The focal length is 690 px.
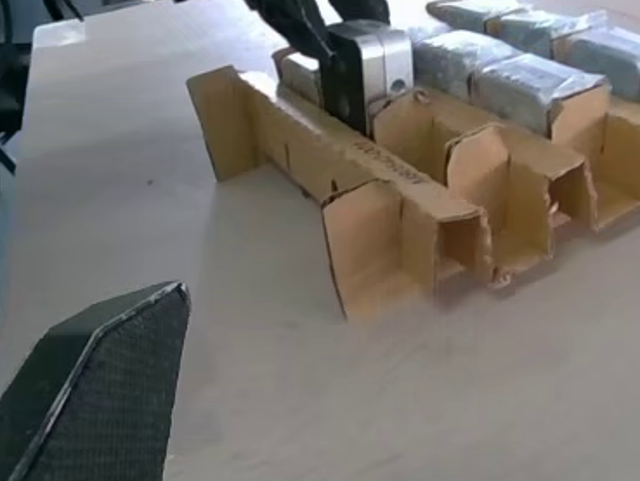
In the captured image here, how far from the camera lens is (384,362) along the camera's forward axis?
208mm

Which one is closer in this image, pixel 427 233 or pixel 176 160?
pixel 427 233

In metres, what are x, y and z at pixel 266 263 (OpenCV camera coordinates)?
(-0.020, 0.009, 0.267)

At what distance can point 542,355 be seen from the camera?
19.6cm

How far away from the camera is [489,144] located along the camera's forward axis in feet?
0.739

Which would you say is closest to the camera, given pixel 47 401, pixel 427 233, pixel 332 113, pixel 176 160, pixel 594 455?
pixel 47 401

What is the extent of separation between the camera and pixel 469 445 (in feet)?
0.576

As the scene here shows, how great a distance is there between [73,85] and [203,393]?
1.158 feet

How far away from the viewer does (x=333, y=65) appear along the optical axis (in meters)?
0.275

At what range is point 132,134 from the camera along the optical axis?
0.394 m

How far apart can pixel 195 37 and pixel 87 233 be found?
29.1 centimetres

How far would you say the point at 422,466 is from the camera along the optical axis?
17.3 cm

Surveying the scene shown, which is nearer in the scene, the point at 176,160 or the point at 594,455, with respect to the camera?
the point at 594,455

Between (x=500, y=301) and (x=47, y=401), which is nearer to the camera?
(x=47, y=401)

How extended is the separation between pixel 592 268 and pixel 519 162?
0.043 meters

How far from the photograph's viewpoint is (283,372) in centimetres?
21.4

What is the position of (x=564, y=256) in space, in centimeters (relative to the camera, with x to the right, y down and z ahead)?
(8.4, 0.5, 23.1)

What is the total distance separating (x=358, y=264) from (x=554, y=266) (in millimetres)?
67

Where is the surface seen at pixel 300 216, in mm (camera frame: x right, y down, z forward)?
(-8, -10, 292)

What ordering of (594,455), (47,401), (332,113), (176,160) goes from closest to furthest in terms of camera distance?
(47,401)
(594,455)
(332,113)
(176,160)

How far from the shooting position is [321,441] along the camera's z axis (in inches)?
7.35

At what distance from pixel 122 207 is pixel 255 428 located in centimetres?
16.3

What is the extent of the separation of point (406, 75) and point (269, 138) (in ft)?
0.249
